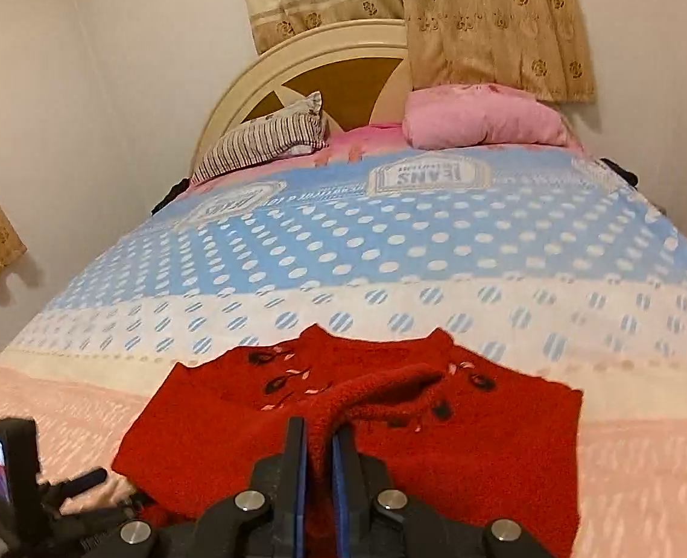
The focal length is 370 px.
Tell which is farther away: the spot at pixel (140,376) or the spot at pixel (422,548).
The spot at pixel (140,376).

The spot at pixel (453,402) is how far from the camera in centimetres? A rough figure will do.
30 cm.

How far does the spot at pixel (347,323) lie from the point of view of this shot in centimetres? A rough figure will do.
43 cm.

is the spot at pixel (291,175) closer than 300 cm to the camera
Yes.

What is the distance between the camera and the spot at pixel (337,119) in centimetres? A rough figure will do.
159 cm.

